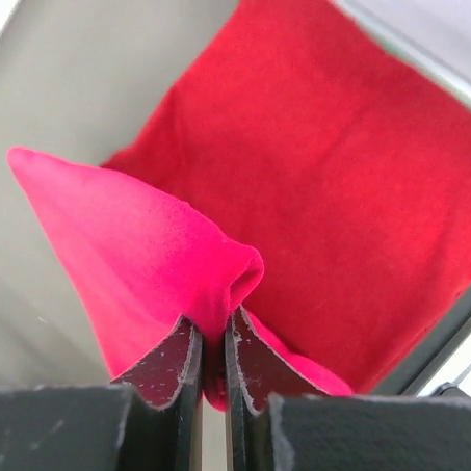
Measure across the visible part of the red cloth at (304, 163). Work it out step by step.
Actual size ≈ 24.2 cm
Edges: (190, 67), (459, 293)
Size in the image = √((459 - 190)² + (293 - 67)²) = 351 px
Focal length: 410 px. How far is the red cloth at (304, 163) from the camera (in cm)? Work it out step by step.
Distance = focal length × actual size / size in the image = 410 × 24.2 / 351 = 28.3 cm
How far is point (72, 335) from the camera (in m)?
0.370
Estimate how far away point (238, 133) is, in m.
0.290
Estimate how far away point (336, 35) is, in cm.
27.9
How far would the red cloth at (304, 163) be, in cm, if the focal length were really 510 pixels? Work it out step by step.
Distance = focal length × actual size / size in the image = 510 × 24.2 / 351 = 35.2 cm
